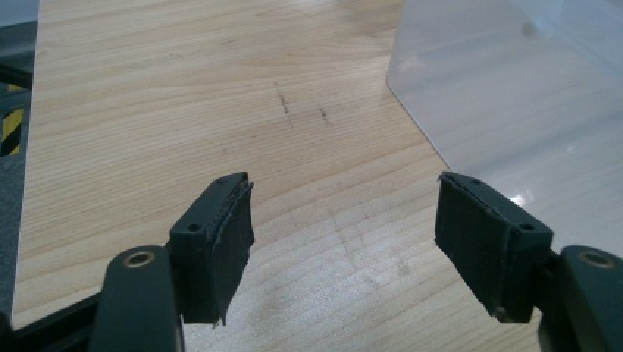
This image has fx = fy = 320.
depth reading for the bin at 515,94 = 129 mm.
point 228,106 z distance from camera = 203 mm.
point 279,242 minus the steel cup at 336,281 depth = Steel cup not visible.
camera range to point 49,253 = 151 mm.
